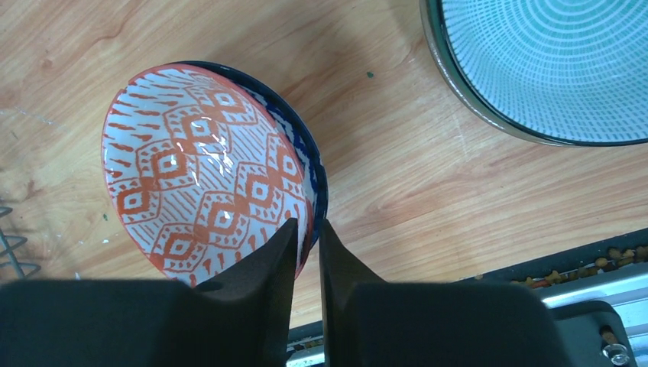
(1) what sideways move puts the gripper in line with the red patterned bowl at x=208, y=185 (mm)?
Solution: 56 millimeters to the left
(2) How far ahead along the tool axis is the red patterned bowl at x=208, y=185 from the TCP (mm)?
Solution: 33 millimeters
